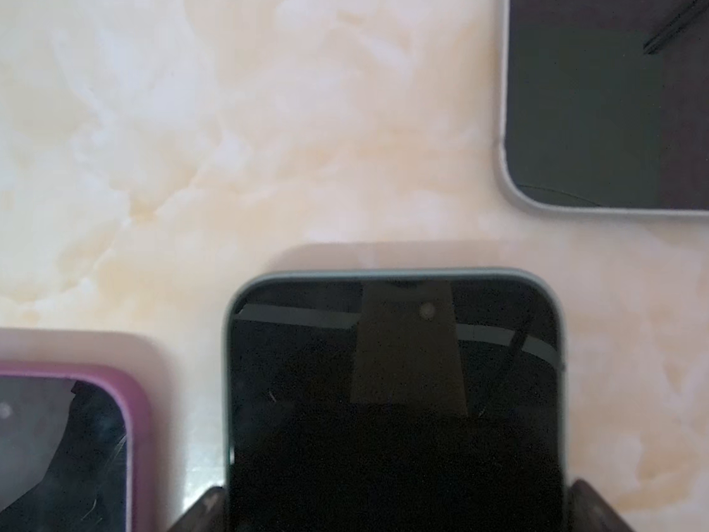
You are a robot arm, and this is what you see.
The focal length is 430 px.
Estimate depth: the spot at pixel 595,348. In inches, please.
About 3.4 inches
Estimate the distance from the camera to the spot at pixel 423,510. In inches, please.
About 3.3 inches
Depth estimate for the spot at pixel 692,241, please. In inches, please.
About 3.3 inches
How far does the spot at pixel 444,49 lie from the point of view of this shot? In inches, please.
About 3.6 inches
How far from the spot at pixel 88,401 is the spot at pixel 692,241? In inches, please.
About 5.1 inches
Depth estimate for the spot at pixel 86,260, please. In inches, please.
About 3.9 inches
depth from camera for the spot at pixel 88,401
In inches, please.
About 3.6 inches
